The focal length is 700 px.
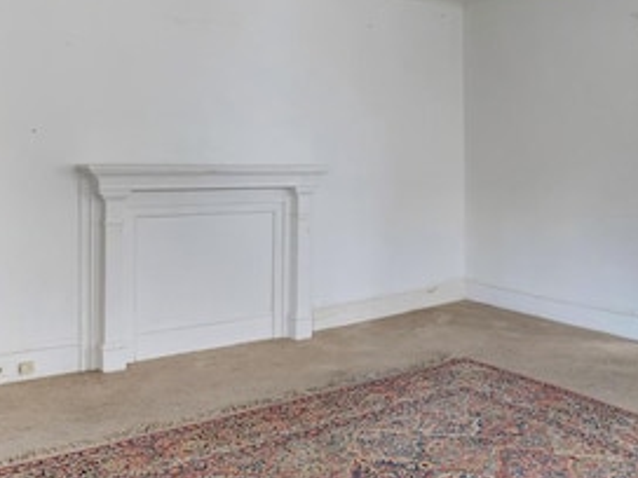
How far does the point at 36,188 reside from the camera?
164 inches

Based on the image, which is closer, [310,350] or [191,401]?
[191,401]

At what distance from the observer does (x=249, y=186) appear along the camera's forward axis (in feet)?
15.5

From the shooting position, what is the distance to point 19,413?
3.68 m

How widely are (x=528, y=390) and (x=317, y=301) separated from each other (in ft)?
6.37

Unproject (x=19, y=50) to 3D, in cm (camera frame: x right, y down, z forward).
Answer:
(-161, -106, 405)

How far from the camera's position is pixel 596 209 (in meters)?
4.71

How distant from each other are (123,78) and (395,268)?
2466 mm

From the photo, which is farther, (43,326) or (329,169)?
(329,169)

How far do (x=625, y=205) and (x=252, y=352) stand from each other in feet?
8.70

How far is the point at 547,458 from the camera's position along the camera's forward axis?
9.31ft

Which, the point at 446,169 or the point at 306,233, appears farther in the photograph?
the point at 446,169

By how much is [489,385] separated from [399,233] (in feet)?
6.60

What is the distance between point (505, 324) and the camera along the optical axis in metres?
5.05

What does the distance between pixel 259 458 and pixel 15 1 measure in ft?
9.19

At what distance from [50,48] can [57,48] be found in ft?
0.12

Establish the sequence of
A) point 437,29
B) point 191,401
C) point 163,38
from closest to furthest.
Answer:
point 191,401, point 163,38, point 437,29

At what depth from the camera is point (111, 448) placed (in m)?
3.19

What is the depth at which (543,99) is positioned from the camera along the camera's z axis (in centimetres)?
502

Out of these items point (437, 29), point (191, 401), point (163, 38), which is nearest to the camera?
point (191, 401)

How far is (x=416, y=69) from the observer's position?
5.50 meters

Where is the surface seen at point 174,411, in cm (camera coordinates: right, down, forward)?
(-67, 82, 363)

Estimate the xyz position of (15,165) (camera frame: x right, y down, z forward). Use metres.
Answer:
(-1.63, -0.43, 4.10)
